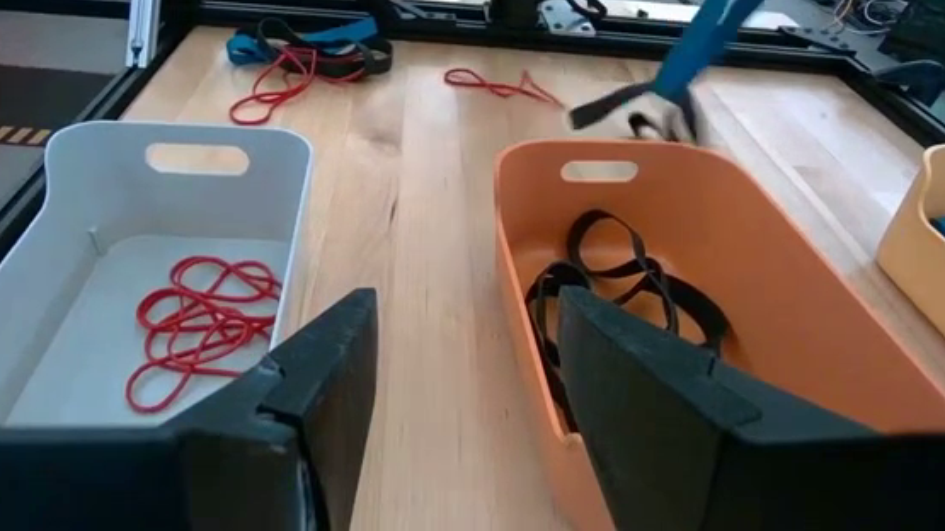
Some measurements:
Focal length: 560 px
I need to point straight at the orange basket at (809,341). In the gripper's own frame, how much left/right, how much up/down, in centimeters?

right by 17.7, down by 8.6

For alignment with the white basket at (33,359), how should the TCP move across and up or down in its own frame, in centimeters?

left by 19.4, down by 10.1

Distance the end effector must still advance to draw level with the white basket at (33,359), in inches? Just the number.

5.2

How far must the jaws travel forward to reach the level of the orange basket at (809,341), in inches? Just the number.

5.0

